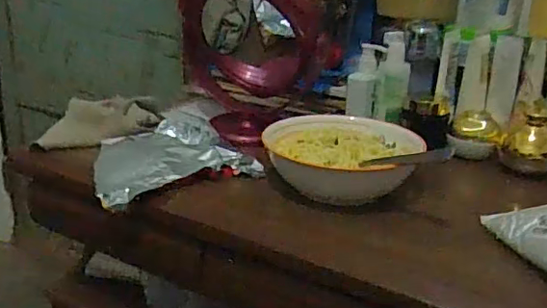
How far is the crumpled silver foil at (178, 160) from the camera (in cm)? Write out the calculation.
Endpoints: (95, 196), (253, 158)
Real size ~ 20.5 cm
Size in pixels = sqrt((253 - 95)**2 + (196 - 158)**2) = 163 px
Focal length ~ 550 px
Depth = focal length * real size / size in pixels = 550 * 20.5 / 163 = 69.2 cm
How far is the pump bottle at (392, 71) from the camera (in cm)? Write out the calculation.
Endpoints: (399, 30), (387, 121)
Real size ~ 13.0 cm
Size in pixels = sqrt((399 - 387)**2 + (121 - 30)**2) = 92 px
Depth = focal length * real size / size in pixels = 550 * 13.0 / 92 = 77.7 cm
